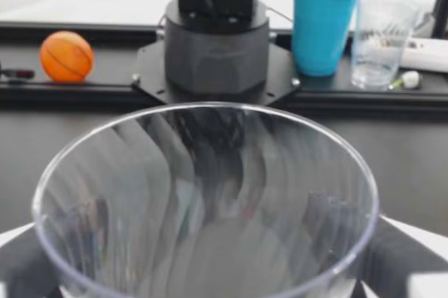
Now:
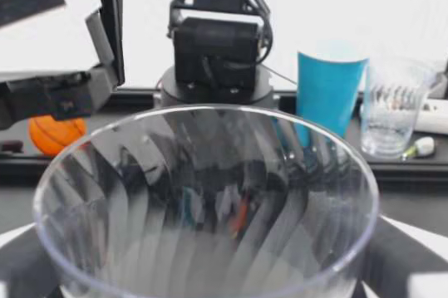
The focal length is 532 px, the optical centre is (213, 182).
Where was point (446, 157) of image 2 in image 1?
[430, 89]
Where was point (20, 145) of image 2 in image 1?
[32, 73]
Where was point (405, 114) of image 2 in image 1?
[391, 51]
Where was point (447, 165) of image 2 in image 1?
[430, 96]
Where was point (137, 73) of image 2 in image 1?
[140, 13]
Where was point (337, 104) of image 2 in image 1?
[329, 38]
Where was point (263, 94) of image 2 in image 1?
[260, 23]
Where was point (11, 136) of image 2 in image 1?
[24, 64]
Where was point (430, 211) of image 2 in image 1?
[412, 135]
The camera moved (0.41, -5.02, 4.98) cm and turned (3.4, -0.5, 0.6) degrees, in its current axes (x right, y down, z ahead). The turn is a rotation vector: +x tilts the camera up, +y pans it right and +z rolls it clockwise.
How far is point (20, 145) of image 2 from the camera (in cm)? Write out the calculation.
Same point in image 1: (32, 73)
Lens distortion: small
Corrected for the turn = (32, 73) rotated by (-3.4, 0.5, -0.6) degrees = (38, 108)
Shift in y = 108 - 145 = -37 px
Pixels from centre = 108 - 182 = -74 px
Depth = (focal length * move down - pixels from centre * move ahead) / shift = (532 * (-5.02) - (-74) * 4.98) / (-37) = (-2670.64 - (-368.52)) / (-37) = -2302.12 / (-37) = 62.2 cm
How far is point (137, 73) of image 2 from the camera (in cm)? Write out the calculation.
Same point in image 1: (140, 13)
Lens distortion: small
Corrected for the turn = (140, 13) rotated by (-3.4, 0.5, -0.6) degrees = (144, 48)
Shift in y = 48 - 73 = -25 px
Pixels from centre = 48 - 182 = -134 px
Depth = (focal length * move down - pixels from centre * move ahead) / shift = (532 * (-5.02) - (-134) * 4.98) / (-25) = (-2670.64 - (-667.32)) / (-25) = -2003.32 / (-25) = 80.1 cm
